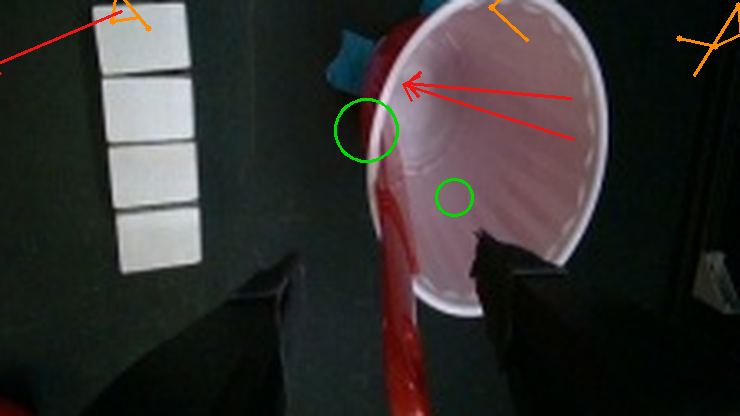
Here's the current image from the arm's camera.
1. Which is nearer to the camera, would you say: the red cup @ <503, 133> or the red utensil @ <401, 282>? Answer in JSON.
{"result": "red utensil"}
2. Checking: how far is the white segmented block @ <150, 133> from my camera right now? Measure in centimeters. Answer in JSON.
{"result_cm": 23.2}
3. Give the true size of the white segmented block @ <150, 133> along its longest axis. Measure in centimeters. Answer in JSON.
{"result_cm": 3.6}
